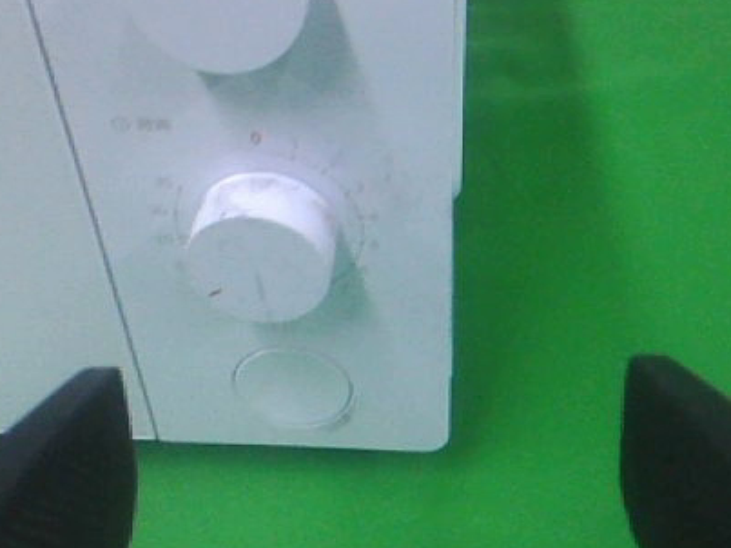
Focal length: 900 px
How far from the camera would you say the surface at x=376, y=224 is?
The depth of the surface at x=376, y=224 is 23.0 centimetres.

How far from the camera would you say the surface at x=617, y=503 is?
The depth of the surface at x=617, y=503 is 29.8 centimetres.

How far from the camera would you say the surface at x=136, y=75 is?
The depth of the surface at x=136, y=75 is 20.8 centimetres.

